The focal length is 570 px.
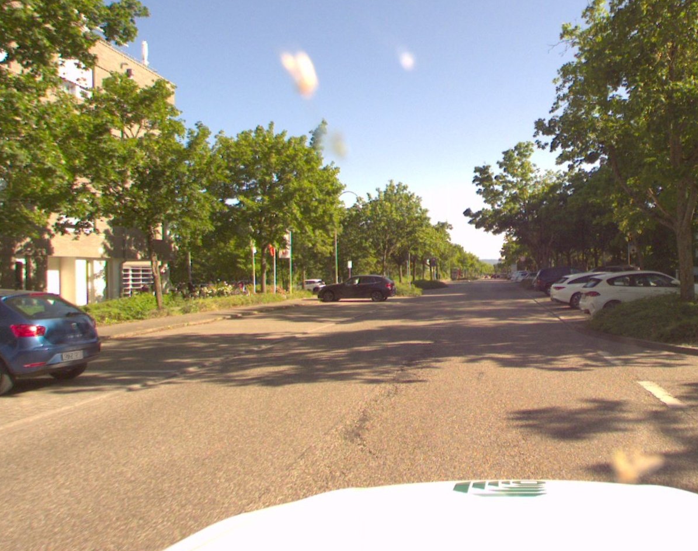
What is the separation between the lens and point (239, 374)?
10.1 metres

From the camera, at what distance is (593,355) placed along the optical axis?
31.7ft

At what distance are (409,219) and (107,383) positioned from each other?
52.9 meters

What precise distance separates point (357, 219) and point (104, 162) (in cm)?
4581

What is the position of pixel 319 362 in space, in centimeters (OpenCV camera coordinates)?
(-41, 154, 1068)

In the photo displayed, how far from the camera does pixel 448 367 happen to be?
9318 millimetres

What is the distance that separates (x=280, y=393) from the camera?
7957 mm

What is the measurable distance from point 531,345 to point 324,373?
4669mm

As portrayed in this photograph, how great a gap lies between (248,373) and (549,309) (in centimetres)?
1533

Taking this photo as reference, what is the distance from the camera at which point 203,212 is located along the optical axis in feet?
73.0

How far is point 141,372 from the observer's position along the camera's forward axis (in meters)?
10.9

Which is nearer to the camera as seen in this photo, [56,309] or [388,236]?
[56,309]

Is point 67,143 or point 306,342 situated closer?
point 306,342

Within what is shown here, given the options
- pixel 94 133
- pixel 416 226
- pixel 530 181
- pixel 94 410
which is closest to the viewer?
pixel 94 410

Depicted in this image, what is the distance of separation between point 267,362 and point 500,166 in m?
41.4

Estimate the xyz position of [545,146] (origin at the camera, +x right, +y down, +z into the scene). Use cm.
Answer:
(532, -345, 1451)

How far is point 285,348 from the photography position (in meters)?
13.4

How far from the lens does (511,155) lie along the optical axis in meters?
46.4

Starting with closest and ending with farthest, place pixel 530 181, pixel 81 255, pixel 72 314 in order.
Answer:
pixel 72 314 < pixel 81 255 < pixel 530 181

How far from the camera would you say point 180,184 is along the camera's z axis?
2235 cm

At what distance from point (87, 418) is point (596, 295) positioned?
12.5 metres

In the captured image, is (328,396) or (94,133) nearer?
(328,396)

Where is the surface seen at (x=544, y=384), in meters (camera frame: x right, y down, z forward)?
(2.62, 1.46, 7.23)
